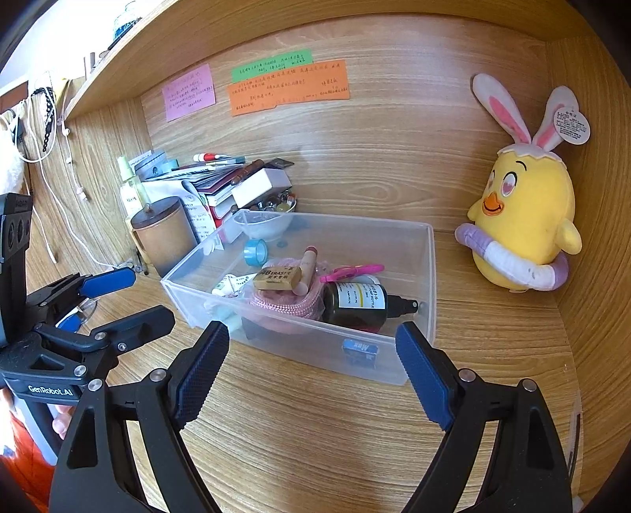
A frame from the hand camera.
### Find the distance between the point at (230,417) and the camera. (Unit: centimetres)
approx. 17.6 centimetres

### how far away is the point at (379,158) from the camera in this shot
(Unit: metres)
approx. 0.332 metres

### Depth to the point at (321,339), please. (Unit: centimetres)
approx. 17.1 centimetres

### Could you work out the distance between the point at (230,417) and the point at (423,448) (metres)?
approx. 0.164 metres

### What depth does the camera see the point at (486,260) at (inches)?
approx. 7.9 inches

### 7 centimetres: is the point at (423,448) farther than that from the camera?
yep

